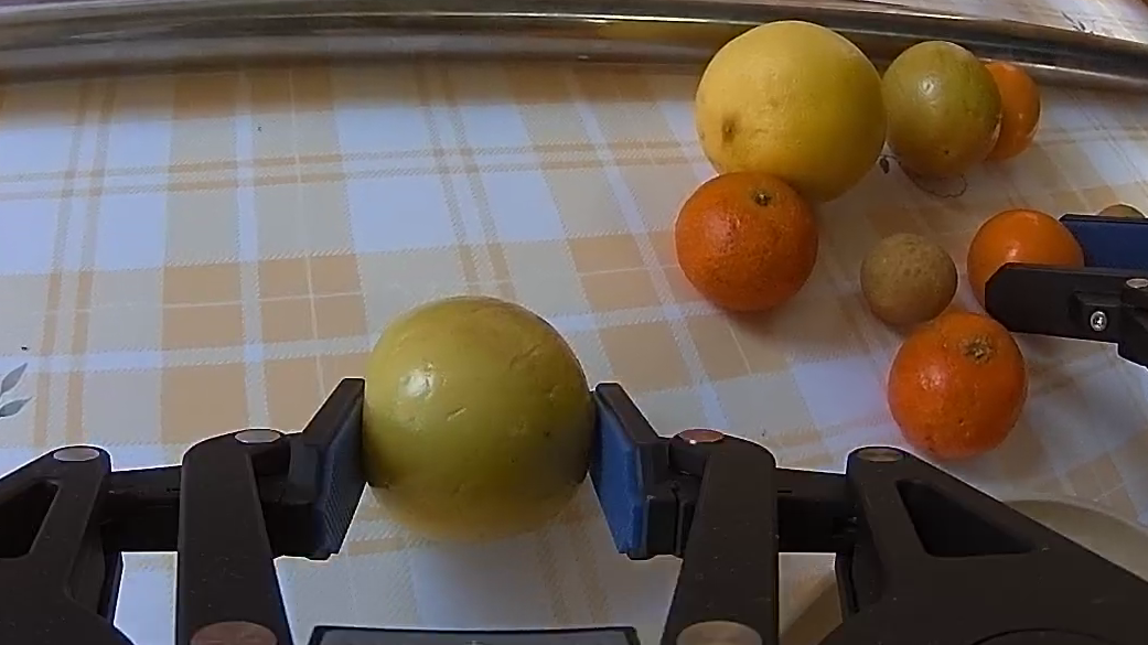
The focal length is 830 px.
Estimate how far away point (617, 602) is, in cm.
15.4
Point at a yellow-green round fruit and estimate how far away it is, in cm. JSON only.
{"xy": [475, 401], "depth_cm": 12.5}
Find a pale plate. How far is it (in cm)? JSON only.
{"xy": [1112, 536], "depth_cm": 14.4}
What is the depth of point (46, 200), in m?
0.202
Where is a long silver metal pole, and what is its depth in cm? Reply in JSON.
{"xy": [119, 28], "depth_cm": 22.9}
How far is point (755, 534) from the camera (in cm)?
7.7
